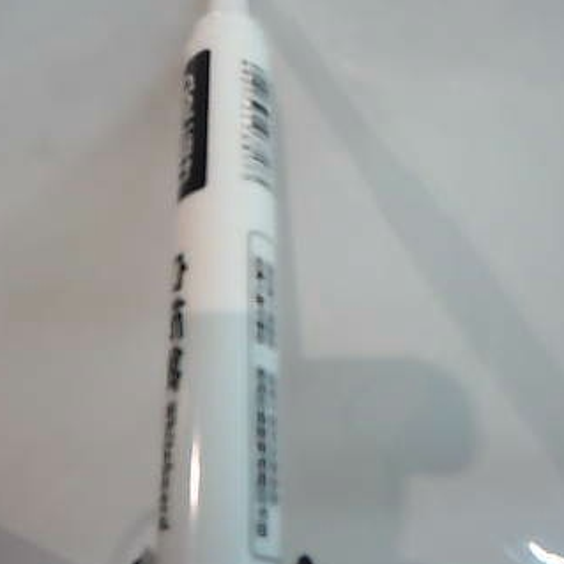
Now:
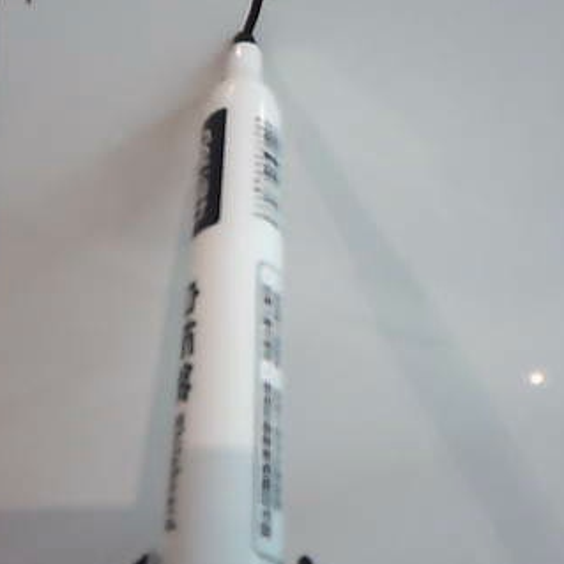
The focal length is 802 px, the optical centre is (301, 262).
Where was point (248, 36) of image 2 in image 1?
moved
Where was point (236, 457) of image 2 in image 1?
moved
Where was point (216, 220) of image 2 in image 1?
moved
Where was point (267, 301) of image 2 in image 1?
moved
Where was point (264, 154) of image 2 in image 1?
moved
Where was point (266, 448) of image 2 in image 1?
moved
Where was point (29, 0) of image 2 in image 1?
out of view
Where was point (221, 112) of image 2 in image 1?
moved
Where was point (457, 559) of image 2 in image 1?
out of view
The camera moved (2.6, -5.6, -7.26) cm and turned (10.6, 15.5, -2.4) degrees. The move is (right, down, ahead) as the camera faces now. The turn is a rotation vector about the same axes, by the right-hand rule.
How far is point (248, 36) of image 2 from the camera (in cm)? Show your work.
In image 1: it moved, so can't triangulate
Depth by eye: about 16.4 cm
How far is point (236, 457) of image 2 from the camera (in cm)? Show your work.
In image 1: it moved, so can't triangulate
Depth by eye: about 9.5 cm
